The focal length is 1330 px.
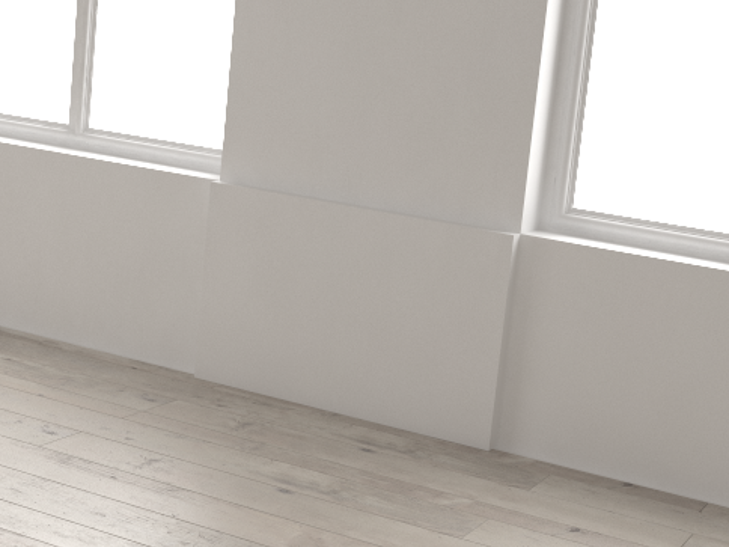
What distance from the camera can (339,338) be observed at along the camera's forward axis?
527cm

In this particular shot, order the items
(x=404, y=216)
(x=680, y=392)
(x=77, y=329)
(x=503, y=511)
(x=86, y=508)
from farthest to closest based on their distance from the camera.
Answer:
(x=77, y=329) → (x=404, y=216) → (x=680, y=392) → (x=503, y=511) → (x=86, y=508)

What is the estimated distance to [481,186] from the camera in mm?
4962

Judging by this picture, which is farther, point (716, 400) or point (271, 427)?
point (271, 427)

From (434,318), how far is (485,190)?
0.52m

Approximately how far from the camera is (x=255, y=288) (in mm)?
5431

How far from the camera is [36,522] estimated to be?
3.99 meters

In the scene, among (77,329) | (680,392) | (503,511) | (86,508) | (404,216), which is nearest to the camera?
(86,508)

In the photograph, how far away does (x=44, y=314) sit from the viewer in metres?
6.07

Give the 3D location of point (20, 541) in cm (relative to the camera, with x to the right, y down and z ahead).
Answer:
(-96, 75, 385)

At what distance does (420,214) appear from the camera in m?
5.10

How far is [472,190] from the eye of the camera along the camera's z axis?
4.98 metres

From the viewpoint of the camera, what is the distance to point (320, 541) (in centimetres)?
402

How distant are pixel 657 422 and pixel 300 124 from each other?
1819 mm

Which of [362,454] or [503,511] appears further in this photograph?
[362,454]

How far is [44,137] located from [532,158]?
2.46m

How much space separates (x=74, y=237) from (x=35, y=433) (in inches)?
54.1

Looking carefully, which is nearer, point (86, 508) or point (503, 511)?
point (86, 508)

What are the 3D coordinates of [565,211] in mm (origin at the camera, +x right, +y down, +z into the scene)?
(761, -234, 4992)

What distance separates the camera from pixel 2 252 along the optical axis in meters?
6.15

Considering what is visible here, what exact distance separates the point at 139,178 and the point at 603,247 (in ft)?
6.81

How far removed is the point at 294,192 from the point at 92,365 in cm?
115

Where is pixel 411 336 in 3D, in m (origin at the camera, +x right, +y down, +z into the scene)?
(0.18, 0.24, 5.11)
